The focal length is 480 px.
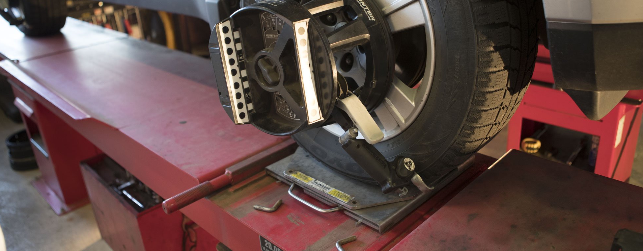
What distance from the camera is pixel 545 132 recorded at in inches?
108

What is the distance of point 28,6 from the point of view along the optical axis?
288cm

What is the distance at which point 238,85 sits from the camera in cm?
111

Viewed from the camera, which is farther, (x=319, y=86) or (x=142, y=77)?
(x=142, y=77)

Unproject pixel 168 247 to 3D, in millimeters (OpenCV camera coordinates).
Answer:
(-609, 484, 1909)

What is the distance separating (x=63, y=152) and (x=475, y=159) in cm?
218

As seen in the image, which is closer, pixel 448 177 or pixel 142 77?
pixel 448 177

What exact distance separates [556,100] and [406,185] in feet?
3.83

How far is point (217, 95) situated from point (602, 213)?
1.37m

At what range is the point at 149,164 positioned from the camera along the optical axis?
1502 mm

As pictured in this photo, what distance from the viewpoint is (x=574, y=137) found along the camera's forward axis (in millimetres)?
2746

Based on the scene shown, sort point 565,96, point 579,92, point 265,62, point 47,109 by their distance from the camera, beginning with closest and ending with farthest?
point 579,92, point 265,62, point 565,96, point 47,109

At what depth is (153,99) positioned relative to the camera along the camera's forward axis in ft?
6.16

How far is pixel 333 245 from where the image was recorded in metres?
1.02

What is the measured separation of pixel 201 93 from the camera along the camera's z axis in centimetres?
191

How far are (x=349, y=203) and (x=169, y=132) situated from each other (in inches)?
30.0

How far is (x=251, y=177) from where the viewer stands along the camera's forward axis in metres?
1.34

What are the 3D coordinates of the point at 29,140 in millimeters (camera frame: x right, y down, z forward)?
(-1950, 99, 3199)

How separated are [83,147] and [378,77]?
2125 mm

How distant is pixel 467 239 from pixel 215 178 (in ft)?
2.17

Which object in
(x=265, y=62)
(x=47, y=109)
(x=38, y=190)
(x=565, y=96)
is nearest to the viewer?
(x=265, y=62)

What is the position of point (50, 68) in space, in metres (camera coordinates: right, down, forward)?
(-1.30, -0.27, 2.30)

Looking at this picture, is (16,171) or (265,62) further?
(16,171)
